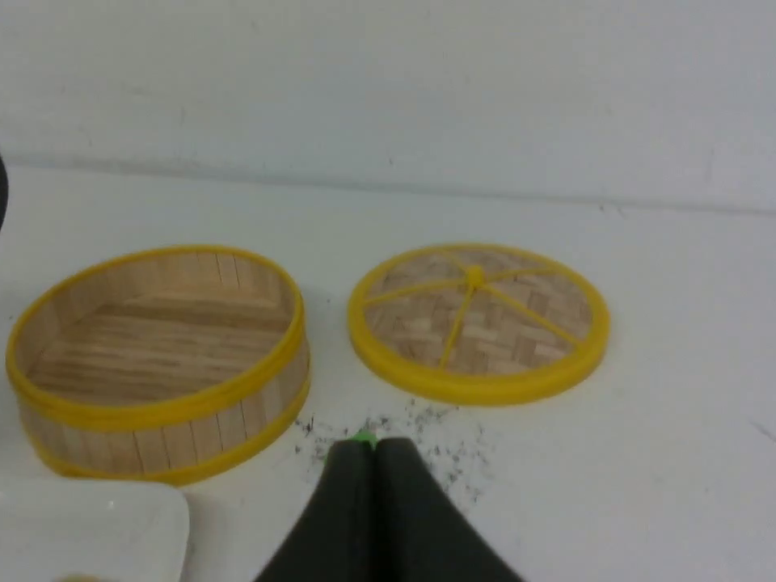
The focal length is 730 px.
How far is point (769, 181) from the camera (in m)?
0.77
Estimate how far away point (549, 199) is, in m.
0.85
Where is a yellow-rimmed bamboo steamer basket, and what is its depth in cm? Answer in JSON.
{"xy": [159, 348], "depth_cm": 59.1}
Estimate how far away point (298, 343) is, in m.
0.54
